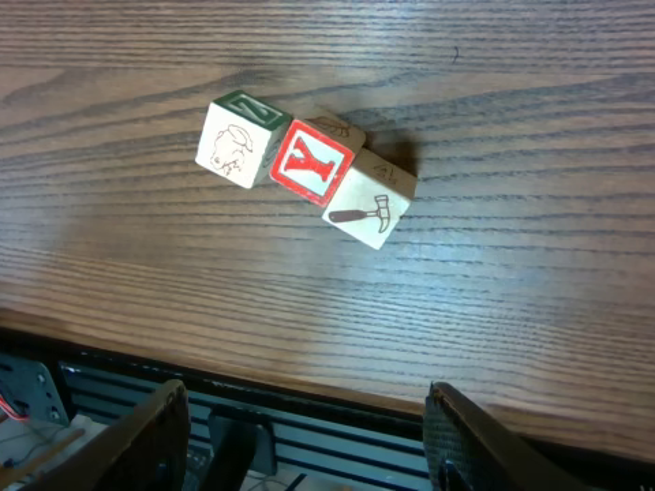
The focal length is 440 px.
distance camera pixel (244, 154)
In m, please.

I'd say 0.194 m.

In this picture, how far from the camera is pixel (311, 147)? In m, please.

Somewhere near 0.186 m.

So how far away from us is pixel (445, 258) in this picture? In m, please.

It's about 0.229 m away.

Looking at this photo, what's the depth of pixel (314, 165)? In m, please.

About 0.190 m from the camera.

Distance of pixel (73, 416) from the lens? In m, please.

Its depth is about 0.346 m.

How much distance separates the camera from pixel (93, 27)? In m, please.

Close to 0.215 m.

